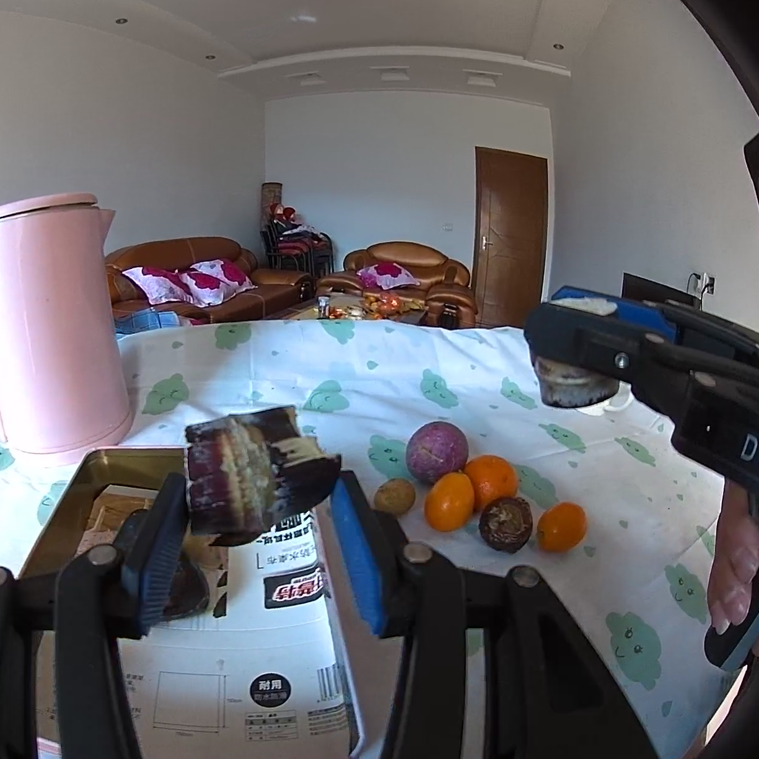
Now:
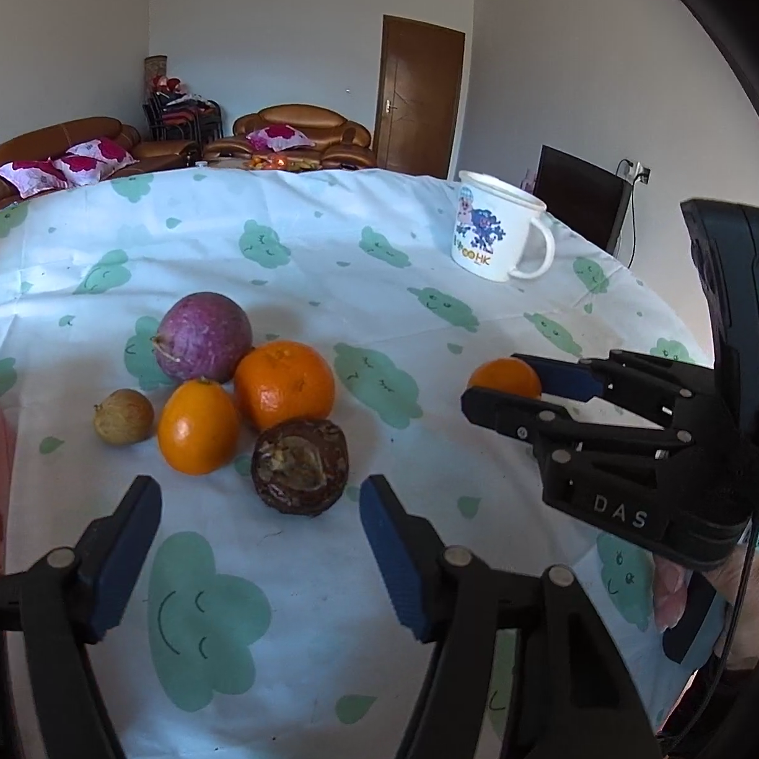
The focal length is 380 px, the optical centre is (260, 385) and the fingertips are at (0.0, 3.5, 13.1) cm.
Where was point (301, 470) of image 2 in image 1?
[514, 521]
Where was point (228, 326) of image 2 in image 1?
[461, 444]
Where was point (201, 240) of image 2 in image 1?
[393, 381]
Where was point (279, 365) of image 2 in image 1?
[492, 467]
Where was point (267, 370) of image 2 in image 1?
[486, 469]
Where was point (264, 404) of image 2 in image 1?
[486, 489]
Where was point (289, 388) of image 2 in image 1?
[499, 480]
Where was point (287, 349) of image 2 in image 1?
[493, 458]
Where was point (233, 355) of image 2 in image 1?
[462, 462]
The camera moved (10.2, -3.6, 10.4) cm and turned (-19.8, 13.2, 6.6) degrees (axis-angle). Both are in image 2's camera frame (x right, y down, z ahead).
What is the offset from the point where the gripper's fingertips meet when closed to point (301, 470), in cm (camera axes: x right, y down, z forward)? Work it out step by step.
Match in image 1: (514, 521)
Lens distortion: too large to triangulate
Estimated depth: about 13.8 cm
Right of the camera = (x - centre x) * depth / focal length = (301 - 260) * 13.8 / 380 = 1.5 cm
Down from the camera = (y - centre y) * depth / focal length = (470 - 385) * 13.8 / 380 = 3.1 cm
Offset = (right, down, depth) - fingertips = (1.5, 3.1, 13.8) - (0.0, 3.5, 13.1) = (1.5, -0.4, 0.7) cm
Between the fingers? maybe
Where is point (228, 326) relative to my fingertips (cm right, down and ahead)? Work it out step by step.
Match in image 1: (461, 444)
Lens distortion: too large to triangulate
Estimated depth: about 17.5 cm
Right of the camera = (x - centre x) * depth / focal length = (228 - 260) * 17.5 / 380 = -1.5 cm
Down from the camera = (y - centre y) * depth / focal length = (326 - 385) * 17.5 / 380 = -2.7 cm
Offset = (right, down, depth) - fingertips = (-1.5, -2.7, 17.5) - (0.0, 3.5, 13.1) = (-1.5, -6.2, 4.4) cm
Between the fingers? no
